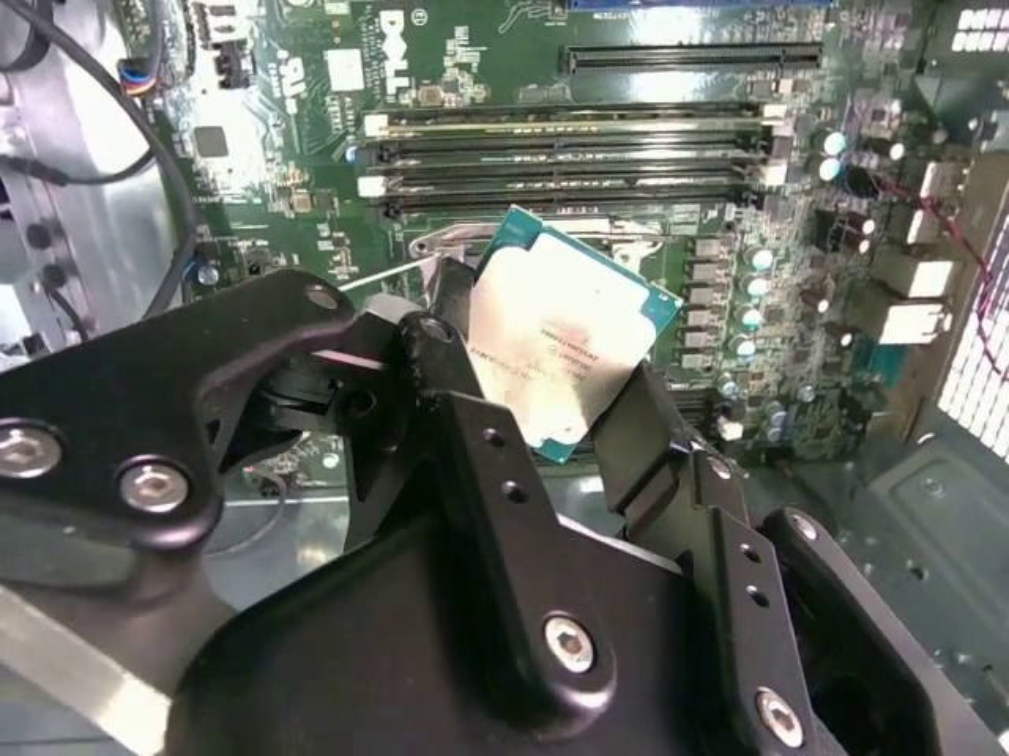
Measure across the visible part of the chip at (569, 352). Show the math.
Real size ≈ 4.1 cm
Opposite edges: (472, 296), (623, 384)
Size in the image = √((623 − 472)² + (384 − 296)²) = 175 px
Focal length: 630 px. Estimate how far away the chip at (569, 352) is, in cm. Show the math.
Distance = focal length × real size / size in the image = 630 × 4.1 / 175 = 14.8 cm
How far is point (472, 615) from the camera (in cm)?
6.8
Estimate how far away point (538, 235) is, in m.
0.133
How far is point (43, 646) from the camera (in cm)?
5.5
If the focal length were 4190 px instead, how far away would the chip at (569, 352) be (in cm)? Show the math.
Distance = focal length × real size / size in the image = 4190 × 4.1 / 175 = 98.2 cm
